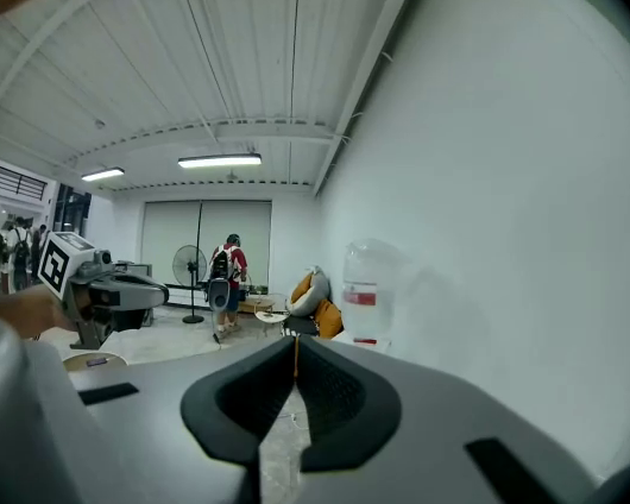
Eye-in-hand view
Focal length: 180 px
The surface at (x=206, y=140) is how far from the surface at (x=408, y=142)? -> 2.14 m
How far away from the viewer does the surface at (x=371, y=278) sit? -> 0.81 m
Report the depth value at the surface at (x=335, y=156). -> 2.51 m
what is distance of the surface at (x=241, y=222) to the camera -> 3.69 m
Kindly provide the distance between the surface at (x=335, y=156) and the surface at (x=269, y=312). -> 2.66 m
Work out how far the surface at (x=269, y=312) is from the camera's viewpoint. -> 2.82 m
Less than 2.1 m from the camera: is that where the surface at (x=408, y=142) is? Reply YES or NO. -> YES
